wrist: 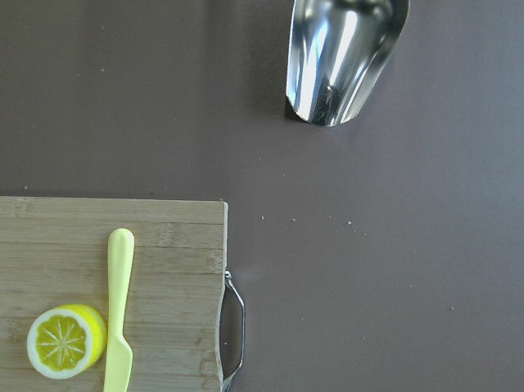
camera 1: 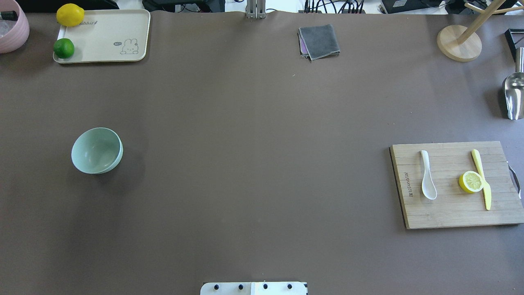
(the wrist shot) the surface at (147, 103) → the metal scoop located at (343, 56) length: 18.7 cm
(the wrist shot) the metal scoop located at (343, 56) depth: 33.8 cm
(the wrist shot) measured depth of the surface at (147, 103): 36.2 cm
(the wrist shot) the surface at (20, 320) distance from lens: 33.7 cm
